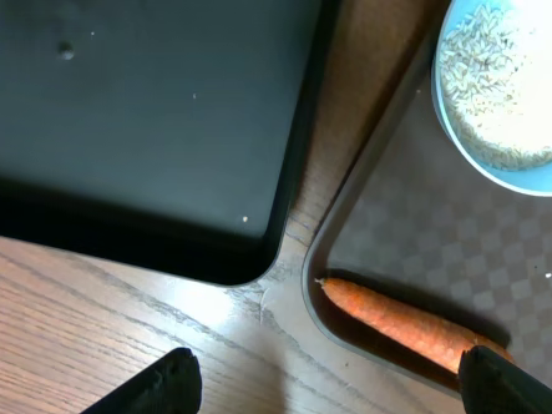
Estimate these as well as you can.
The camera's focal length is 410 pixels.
**Question:** How far are the fingers' ends from the carrot?
**Answer:** Close to 15.7 centimetres.

**Question:** can u tell if the black tray seen at (120, 111) is left or right of gripper
**Answer:** Left, judging by the image.

**Question:** How far does the arm still need to advance before the fingertips are even with the black tray seen at (120, 111)?
**Answer:** 15.2 centimetres from the fingertips.

